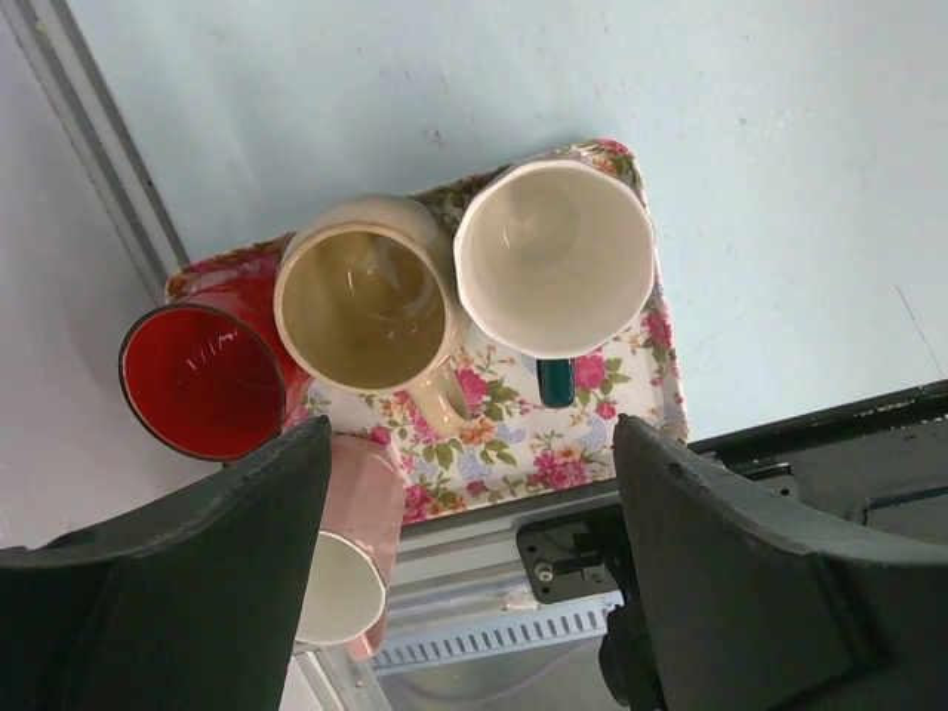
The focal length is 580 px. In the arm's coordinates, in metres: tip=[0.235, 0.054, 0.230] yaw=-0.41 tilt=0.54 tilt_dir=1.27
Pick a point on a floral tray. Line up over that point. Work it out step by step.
Floral tray: pixel (519, 451)
Going straight down, the gripper lands at: (490, 318)
Error right in the picture ≈ 0.014 m
Error up in the picture ≈ -0.125 m
Picture right, in the arm's axes = (cos(yaw), sin(yaw)) = (cos(-0.41), sin(-0.41)) = (0.917, -0.399)
Picture up, in the arm's axes = (-sin(yaw), cos(yaw)) = (0.399, 0.917)
Move = error right · picture right + error up · picture up = 0.014 · (0.917, -0.399) + (-0.125) · (0.399, 0.917) = (-0.037, -0.120) m
New position = tip + move = (0.235, 0.054) + (-0.037, -0.120) = (0.198, -0.066) m
Length of the move = √((-0.037)² + (-0.120)²) = 0.126 m
Already lined up (within 0.02 m)? 0.126 ≥ 0.02, so no
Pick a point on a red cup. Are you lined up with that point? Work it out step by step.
Red cup: pixel (212, 381)
Going straight down, the gripper lands at: (490, 318)
Error right in the picture ≈ -0.172 m
Error up in the picture ≈ -0.061 m
Picture right, in the arm's axes = (cos(yaw), sin(yaw)) = (cos(-0.41), sin(-0.41)) = (0.917, -0.399)
Picture up, in the arm's axes = (-sin(yaw), cos(yaw)) = (0.399, 0.917)
Move = error right · picture right + error up · picture up = -0.172 · (0.917, -0.399) + (-0.061) · (0.399, 0.917) = (-0.182, 0.013) m
New position = tip + move = (0.235, 0.054) + (-0.182, 0.013) = (0.053, 0.067) m
Length of the move = √((-0.182)² + 0.013²) = 0.182 m
Lined up (within 0.02 m)? 0.182 ≥ 0.02, so no
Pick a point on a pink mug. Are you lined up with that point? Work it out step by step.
Pink mug: pixel (357, 544)
Going straight down, the gripper lands at: (490, 318)
Error right in the picture ≈ -0.068 m
Error up in the picture ≈ -0.119 m
Picture right, in the arm's axes = (cos(yaw), sin(yaw)) = (cos(-0.41), sin(-0.41)) = (0.917, -0.399)
Picture up, in the arm's axes = (-sin(yaw), cos(yaw)) = (0.399, 0.917)
Move = error right · picture right + error up · picture up = -0.068 · (0.917, -0.399) + (-0.119) · (0.399, 0.917) = (-0.110, -0.082) m
New position = tip + move = (0.235, 0.054) + (-0.110, -0.082) = (0.125, -0.028) m
Length of the move = √((-0.110)² + (-0.082)²) = 0.137 m
Lined up (within 0.02 m)? 0.137 ≥ 0.02, so no
